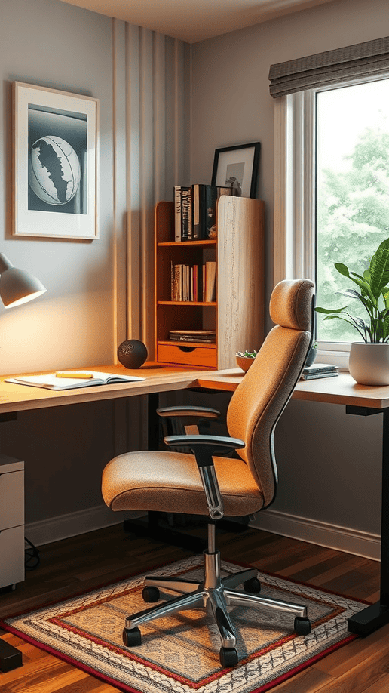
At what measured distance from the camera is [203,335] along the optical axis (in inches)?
132

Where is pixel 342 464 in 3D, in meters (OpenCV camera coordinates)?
(0.65, 0.52, 3.23)

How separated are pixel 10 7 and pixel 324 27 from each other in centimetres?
134

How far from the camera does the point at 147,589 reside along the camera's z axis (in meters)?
2.59

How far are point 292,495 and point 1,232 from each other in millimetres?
1764

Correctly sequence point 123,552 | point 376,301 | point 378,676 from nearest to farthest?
1. point 378,676
2. point 376,301
3. point 123,552

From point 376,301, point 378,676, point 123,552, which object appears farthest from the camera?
point 123,552

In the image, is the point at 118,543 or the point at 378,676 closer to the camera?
the point at 378,676

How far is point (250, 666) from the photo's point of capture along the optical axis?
2165mm

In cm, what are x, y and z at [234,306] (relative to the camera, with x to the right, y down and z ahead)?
(18, -18, 333)

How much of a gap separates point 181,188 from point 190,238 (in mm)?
239

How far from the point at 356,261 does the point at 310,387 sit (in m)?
0.87

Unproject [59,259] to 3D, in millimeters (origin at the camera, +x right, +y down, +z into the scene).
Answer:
(-602, -387, 3253)

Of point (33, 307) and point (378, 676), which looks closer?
point (378, 676)

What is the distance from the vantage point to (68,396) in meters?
2.43

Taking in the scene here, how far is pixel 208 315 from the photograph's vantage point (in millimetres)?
3731

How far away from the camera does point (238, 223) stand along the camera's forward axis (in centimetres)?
331

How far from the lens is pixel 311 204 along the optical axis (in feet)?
11.0

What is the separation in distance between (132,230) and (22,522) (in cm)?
150

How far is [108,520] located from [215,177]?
1.76 m

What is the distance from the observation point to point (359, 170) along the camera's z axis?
318 centimetres

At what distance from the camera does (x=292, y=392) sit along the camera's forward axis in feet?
7.41
